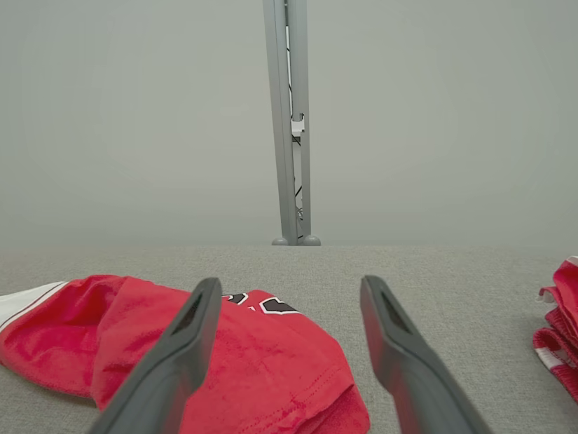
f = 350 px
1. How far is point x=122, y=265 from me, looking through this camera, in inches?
It's 17.8 in away.
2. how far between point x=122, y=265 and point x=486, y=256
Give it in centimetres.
Roughly 47.3 cm in a straight line.
